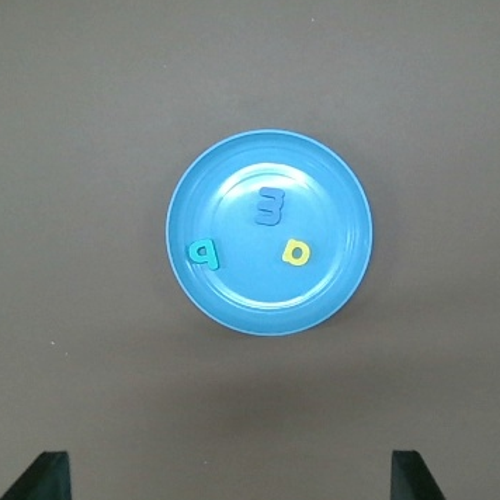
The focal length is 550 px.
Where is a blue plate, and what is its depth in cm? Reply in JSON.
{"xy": [270, 216], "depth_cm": 53.7}
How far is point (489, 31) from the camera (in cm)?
52.0
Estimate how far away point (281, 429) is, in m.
0.567
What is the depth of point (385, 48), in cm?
52.4
